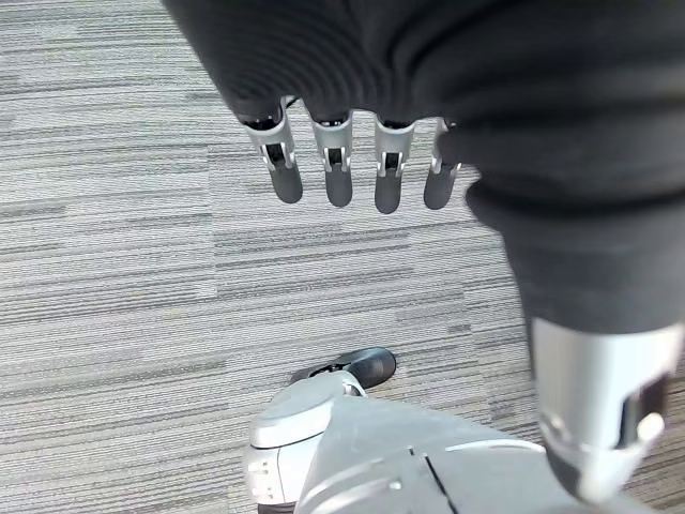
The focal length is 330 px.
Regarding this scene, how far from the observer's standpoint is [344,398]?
261 millimetres

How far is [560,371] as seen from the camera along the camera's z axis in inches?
2.43

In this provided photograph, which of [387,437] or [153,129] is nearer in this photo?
[387,437]

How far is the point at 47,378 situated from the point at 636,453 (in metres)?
0.682

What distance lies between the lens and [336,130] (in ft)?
0.440

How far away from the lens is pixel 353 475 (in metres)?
0.132

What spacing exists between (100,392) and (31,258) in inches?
9.37

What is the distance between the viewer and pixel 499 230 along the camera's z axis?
0.205ft

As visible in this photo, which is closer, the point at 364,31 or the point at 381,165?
the point at 364,31

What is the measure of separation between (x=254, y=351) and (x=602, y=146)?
0.556 m

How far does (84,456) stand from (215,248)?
0.360m

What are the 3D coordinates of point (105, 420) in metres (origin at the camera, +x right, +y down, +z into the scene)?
(-0.366, 0.215, 0.504)

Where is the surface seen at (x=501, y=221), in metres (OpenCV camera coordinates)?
(0.027, -0.010, 0.060)

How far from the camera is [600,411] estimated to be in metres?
0.060

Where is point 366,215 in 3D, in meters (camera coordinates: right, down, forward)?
(0.031, -0.113, 0.618)

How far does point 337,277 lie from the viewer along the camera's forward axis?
0.588m

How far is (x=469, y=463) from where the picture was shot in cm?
12.0

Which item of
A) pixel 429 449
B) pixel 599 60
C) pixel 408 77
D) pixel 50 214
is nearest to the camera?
pixel 599 60

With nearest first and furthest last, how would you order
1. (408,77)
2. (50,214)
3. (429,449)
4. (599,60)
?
(599,60), (408,77), (429,449), (50,214)

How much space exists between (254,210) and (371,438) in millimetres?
502

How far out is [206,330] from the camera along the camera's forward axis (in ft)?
1.785

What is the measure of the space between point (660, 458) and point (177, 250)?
93.8cm

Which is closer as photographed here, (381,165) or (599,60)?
(599,60)
